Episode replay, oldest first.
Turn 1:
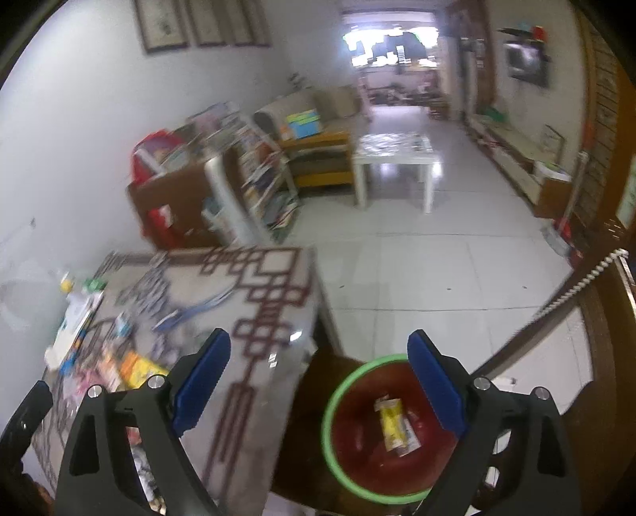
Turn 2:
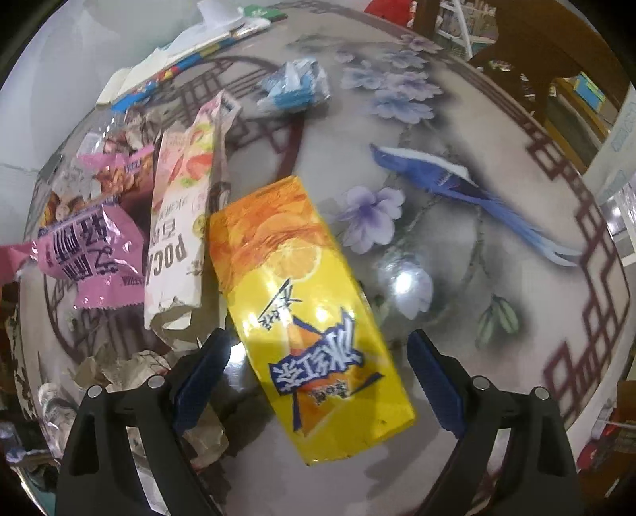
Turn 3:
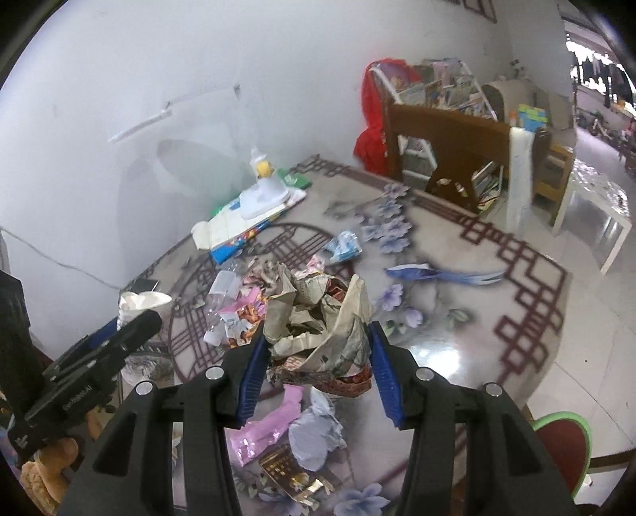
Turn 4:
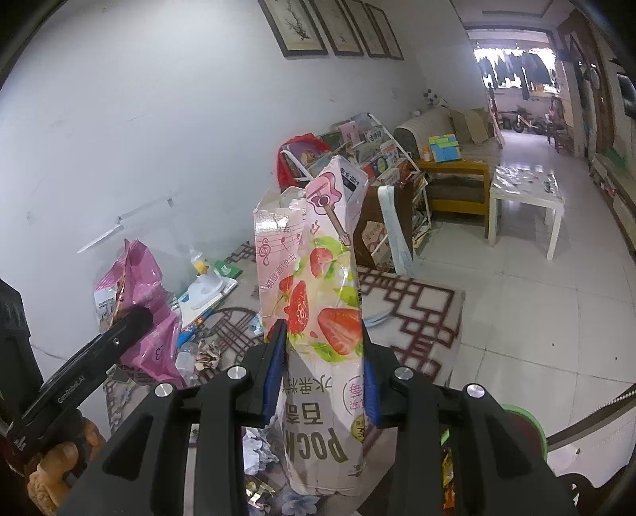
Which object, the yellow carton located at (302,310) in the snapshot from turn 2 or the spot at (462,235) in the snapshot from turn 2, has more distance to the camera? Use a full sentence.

Comparing the spot at (462,235) in the snapshot from turn 2 and the yellow carton located at (302,310) in the snapshot from turn 2, the more distant object is the spot at (462,235) in the snapshot from turn 2.

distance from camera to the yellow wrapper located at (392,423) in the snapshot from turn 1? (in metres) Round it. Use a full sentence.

From the lens, the yellow wrapper located at (392,423) in the snapshot from turn 1 is about 0.4 meters away.

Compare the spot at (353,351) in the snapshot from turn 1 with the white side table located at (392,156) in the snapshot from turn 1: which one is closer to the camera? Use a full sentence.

Of the spot at (353,351) in the snapshot from turn 1 and the white side table located at (392,156) in the snapshot from turn 1, the shallower in depth is the spot at (353,351) in the snapshot from turn 1.

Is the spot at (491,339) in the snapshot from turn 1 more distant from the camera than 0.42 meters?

yep

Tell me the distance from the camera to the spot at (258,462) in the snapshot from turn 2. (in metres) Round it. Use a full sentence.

The distance between the lens and the spot at (258,462) in the snapshot from turn 2 is 0.1 meters.

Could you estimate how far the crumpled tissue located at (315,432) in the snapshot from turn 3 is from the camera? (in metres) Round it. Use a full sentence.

The crumpled tissue located at (315,432) in the snapshot from turn 3 appears at a camera distance of 0.2 meters.

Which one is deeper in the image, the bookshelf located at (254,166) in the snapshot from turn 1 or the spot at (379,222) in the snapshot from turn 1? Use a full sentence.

Of the spot at (379,222) in the snapshot from turn 1 and the bookshelf located at (254,166) in the snapshot from turn 1, the one farther from the camera is the spot at (379,222) in the snapshot from turn 1.

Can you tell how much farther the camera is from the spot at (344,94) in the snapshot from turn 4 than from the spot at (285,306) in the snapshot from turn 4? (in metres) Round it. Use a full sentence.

The spot at (344,94) in the snapshot from turn 4 sits deeper in the scene than the spot at (285,306) in the snapshot from turn 4, by 1.2 meters.

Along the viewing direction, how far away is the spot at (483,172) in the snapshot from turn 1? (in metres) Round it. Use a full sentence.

The distance between the lens and the spot at (483,172) in the snapshot from turn 1 is 1.9 meters.

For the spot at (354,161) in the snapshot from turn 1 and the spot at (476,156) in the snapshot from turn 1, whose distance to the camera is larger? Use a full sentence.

Of the spot at (354,161) in the snapshot from turn 1 and the spot at (476,156) in the snapshot from turn 1, the one farther from the camera is the spot at (476,156) in the snapshot from turn 1.

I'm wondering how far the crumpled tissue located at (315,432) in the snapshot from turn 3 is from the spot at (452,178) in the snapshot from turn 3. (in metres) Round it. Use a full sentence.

The 3D distance between the spot at (452,178) in the snapshot from turn 3 and the crumpled tissue located at (315,432) in the snapshot from turn 3 comes to 0.6 meters.

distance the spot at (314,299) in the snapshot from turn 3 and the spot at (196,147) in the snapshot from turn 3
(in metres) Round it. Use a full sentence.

The direct distance between the spot at (314,299) in the snapshot from turn 3 and the spot at (196,147) in the snapshot from turn 3 works out to 0.7 meters.

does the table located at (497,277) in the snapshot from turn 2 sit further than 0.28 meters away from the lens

nope

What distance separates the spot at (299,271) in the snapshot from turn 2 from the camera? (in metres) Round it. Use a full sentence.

Along the camera's viewing axis, the spot at (299,271) in the snapshot from turn 2 is 0.1 meters out.

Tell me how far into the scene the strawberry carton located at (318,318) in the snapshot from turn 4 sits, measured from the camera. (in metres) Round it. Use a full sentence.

The picture puts the strawberry carton located at (318,318) in the snapshot from turn 4 at a depth of 0.1 meters.

